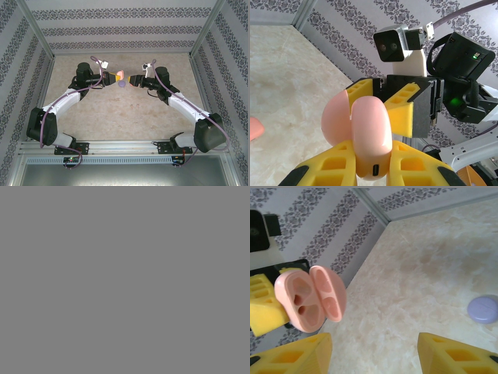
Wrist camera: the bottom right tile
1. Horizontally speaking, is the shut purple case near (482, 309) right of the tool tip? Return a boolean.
True
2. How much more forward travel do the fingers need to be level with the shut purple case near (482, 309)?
0.146 metres
